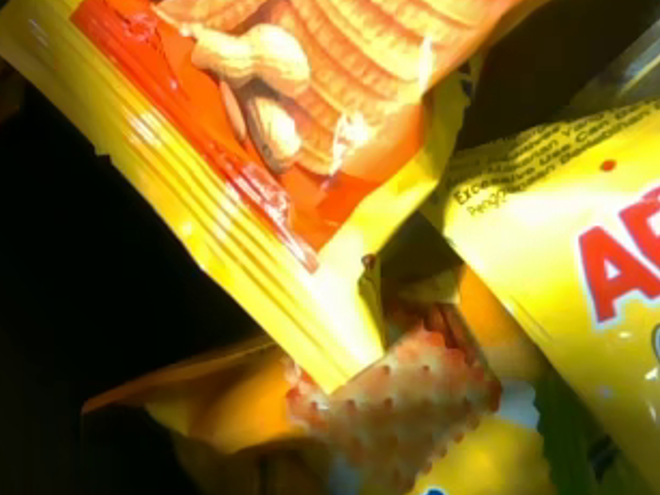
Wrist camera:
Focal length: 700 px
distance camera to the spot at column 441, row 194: 78 mm.
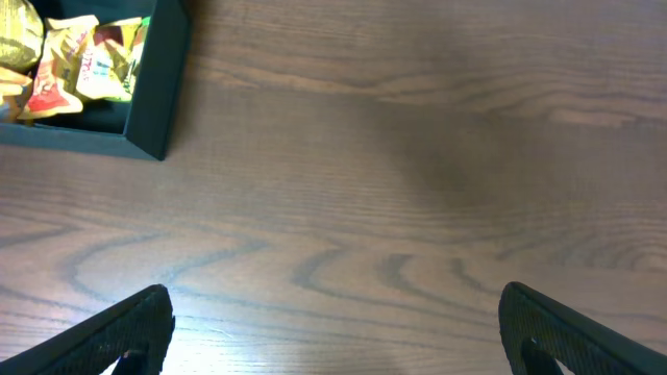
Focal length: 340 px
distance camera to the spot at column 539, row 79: 437 mm.
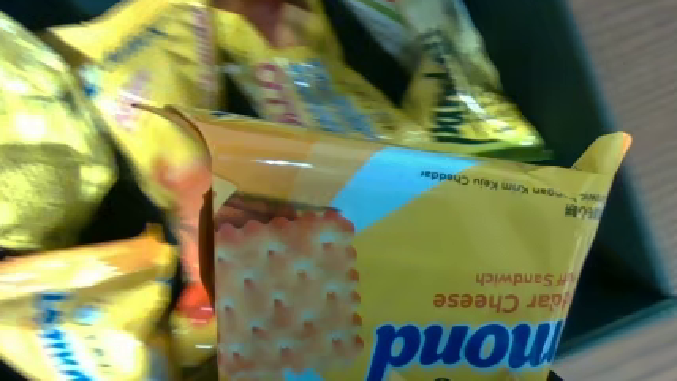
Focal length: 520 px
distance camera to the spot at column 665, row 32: 207 mm.
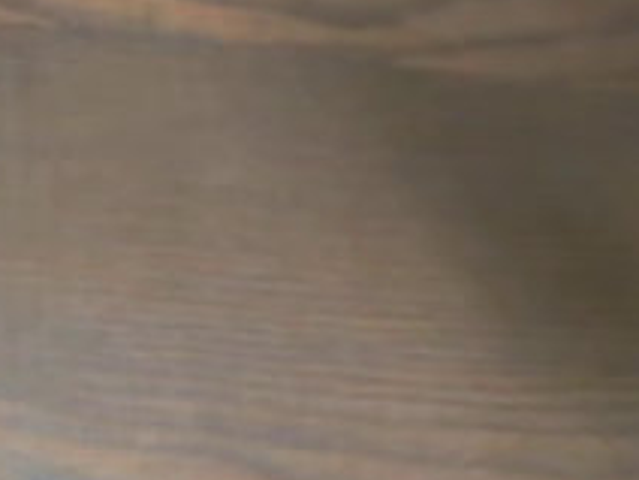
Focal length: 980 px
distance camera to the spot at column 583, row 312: 400 mm.
